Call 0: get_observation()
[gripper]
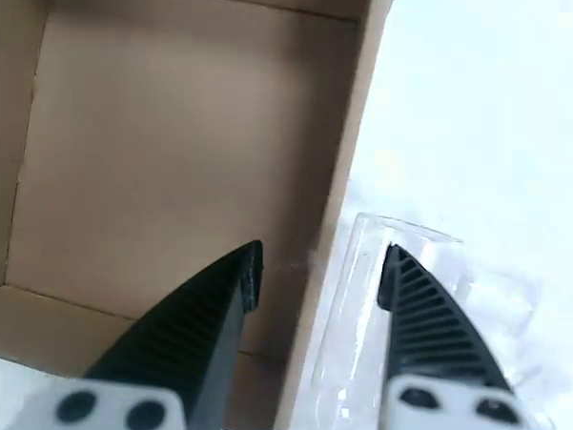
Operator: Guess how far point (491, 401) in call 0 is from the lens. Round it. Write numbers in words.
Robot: eight centimetres
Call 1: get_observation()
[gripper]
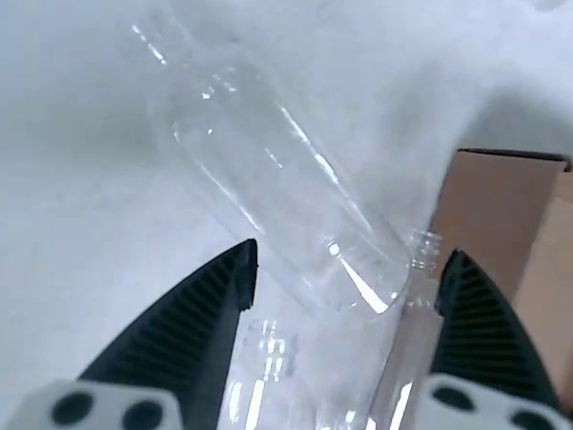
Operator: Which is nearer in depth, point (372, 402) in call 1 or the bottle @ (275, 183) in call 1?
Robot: the bottle @ (275, 183) in call 1
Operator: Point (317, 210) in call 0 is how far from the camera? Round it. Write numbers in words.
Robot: nineteen centimetres
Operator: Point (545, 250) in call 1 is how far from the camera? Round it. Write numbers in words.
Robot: twenty-two centimetres
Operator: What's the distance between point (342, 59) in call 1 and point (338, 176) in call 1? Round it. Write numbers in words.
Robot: five centimetres
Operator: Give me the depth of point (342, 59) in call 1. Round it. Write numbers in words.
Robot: eighteen centimetres
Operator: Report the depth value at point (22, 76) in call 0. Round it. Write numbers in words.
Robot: twenty-one centimetres
